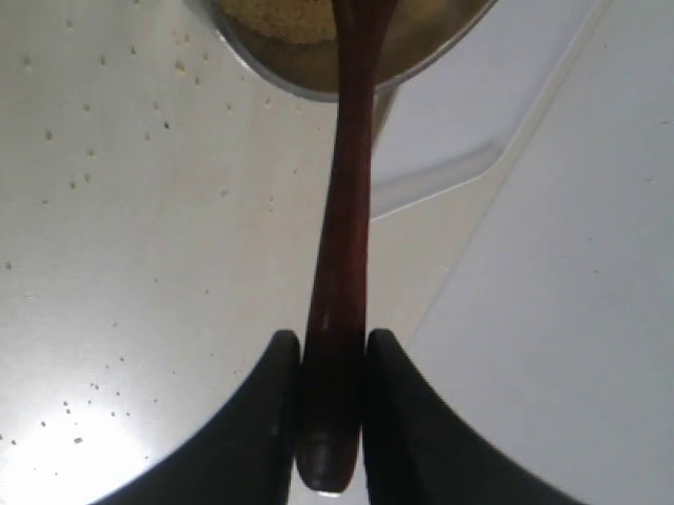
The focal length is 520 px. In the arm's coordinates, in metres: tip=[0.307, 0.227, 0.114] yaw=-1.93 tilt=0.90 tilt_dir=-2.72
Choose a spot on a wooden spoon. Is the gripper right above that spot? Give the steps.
Wooden spoon: at (331, 397)
Spot straight below the gripper: (83, 92)
Gap right in the picture: about -0.007 m, after correcting for the viewing angle (in raw pixels, the point is right of the landing spot)
Gap up in the picture: about 0.012 m, after correcting for the viewing angle (in raw pixels, the point is below the landing spot)
Picture right, in the arm's axes = (cos(yaw), sin(yaw)) = (cos(-1.93), sin(-1.93)) = (-0.352, -0.936)
Picture up, in the arm's axes = (-sin(yaw), cos(yaw)) = (0.936, -0.352)
Move = gap right * picture right + gap up * picture up = -0.007 * (-0.352, -0.936) + 0.012 * (0.936, -0.352) = (0.014, 0.002) m
New position = tip + move = (0.307, 0.227) + (0.014, 0.002) = (0.321, 0.229) m
Distance to move = sqrt(0.014^2 + 0.002^2) = 0.014 m
Lined up (within 0.02 m)? 0.014 < 0.02, so yes
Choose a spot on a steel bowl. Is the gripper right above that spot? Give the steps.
Steel bowl: at (424, 28)
Spot straight below the gripper: (83, 92)
Gap right in the picture: about 0.098 m
Gap up in the picture: about 0.014 m
Picture right, in the arm's axes = (cos(yaw), sin(yaw)) = (cos(-1.93), sin(-1.93)) = (-0.352, -0.936)
Picture up, in the arm's axes = (-sin(yaw), cos(yaw)) = (0.936, -0.352)
Move = gap right * picture right + gap up * picture up = 0.098 * (-0.352, -0.936) + 0.014 * (0.936, -0.352) = (-0.021, -0.097) m
New position = tip + move = (0.307, 0.227) + (-0.021, -0.097) = (0.286, 0.130) m
Distance to move = sqrt((-0.021)^2 + (-0.097)^2) = 0.099 m
Lined up (within 0.02 m)? 0.099 >= 0.02, so no
